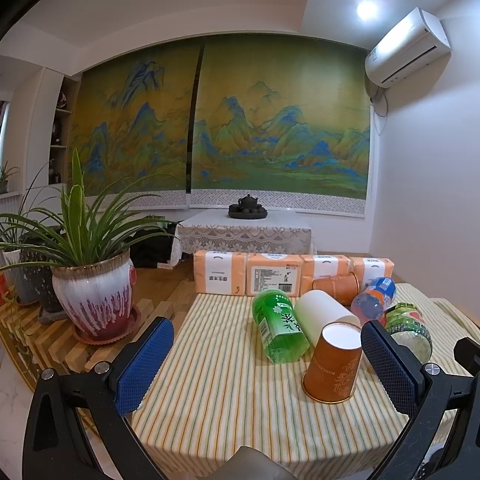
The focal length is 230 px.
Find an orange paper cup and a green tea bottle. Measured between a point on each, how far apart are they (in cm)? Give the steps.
Orange paper cup: at (332, 364), depth ≈ 21.2 cm
Green tea bottle: at (280, 327), depth ≈ 28.4 cm
Offset in the image plane ≈ 5.6 cm
Depth offset = 28.4 - 21.2 = 7.2 cm
Total distance = √(offset in the image plane² + depth offset²) = √(5.6² + 7.2²) = 9.1 cm
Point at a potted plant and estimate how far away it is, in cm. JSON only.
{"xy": [93, 292], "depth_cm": 25.0}
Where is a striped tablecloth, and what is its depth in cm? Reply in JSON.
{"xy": [230, 388], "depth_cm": 24.0}
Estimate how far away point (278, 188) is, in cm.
175.3
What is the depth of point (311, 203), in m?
1.79
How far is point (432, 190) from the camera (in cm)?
103.7
